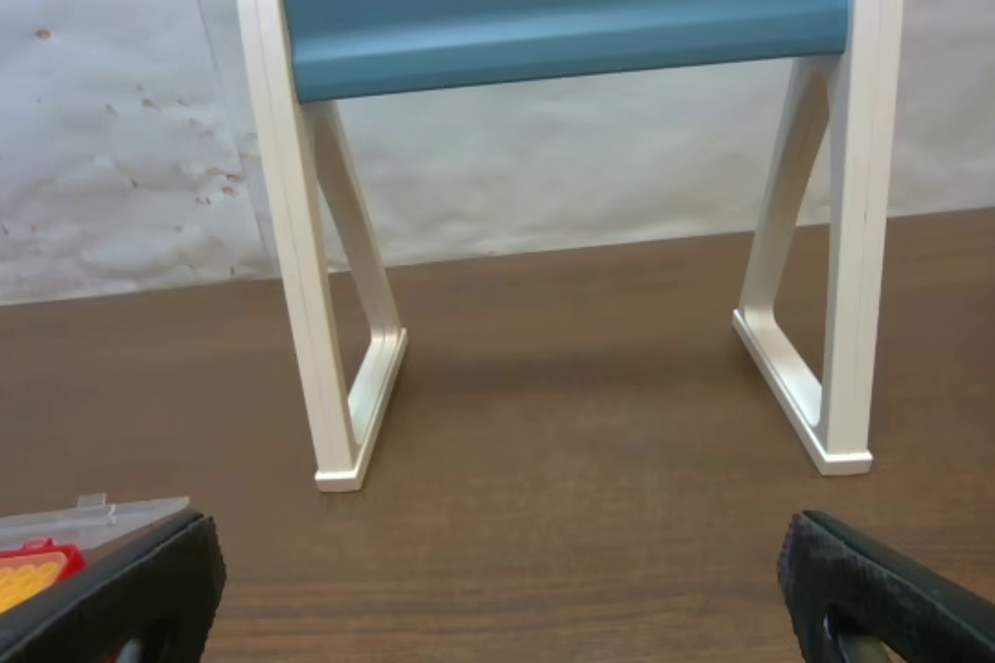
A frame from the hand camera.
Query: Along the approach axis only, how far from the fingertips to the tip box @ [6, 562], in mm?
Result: 101mm
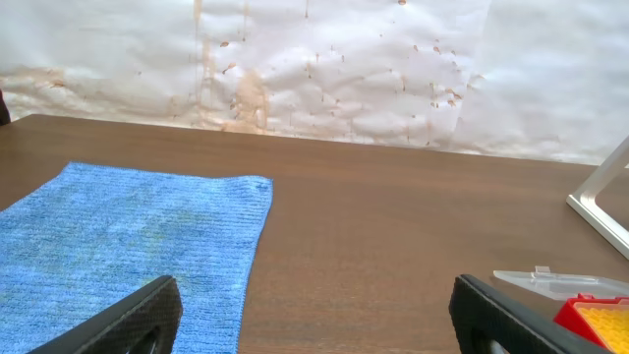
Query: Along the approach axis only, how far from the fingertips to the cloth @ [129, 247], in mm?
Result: 184mm
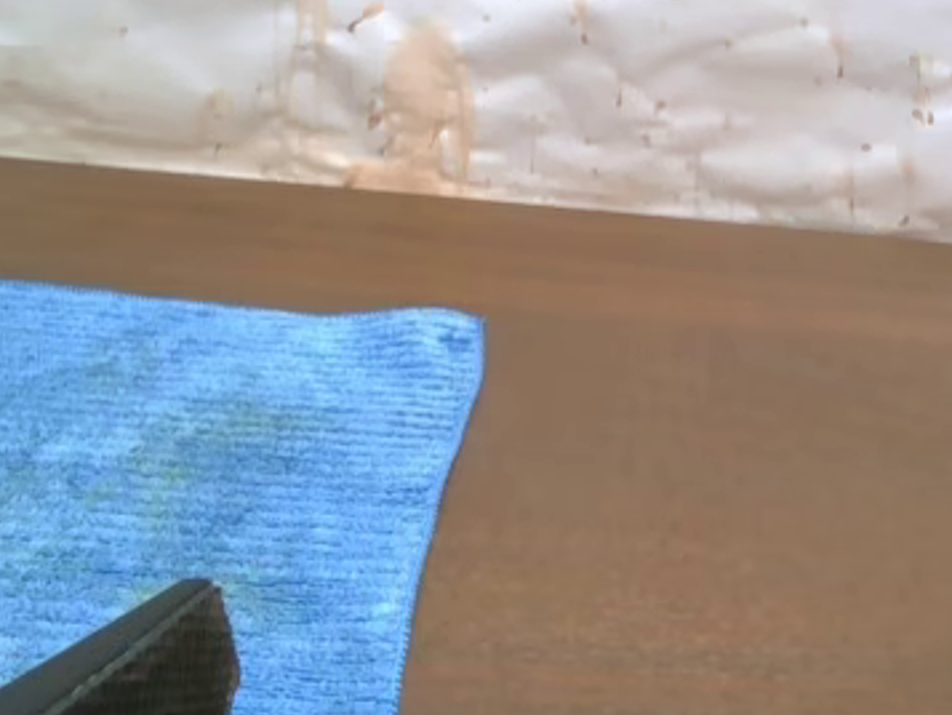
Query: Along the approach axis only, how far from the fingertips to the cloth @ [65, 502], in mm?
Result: 182mm
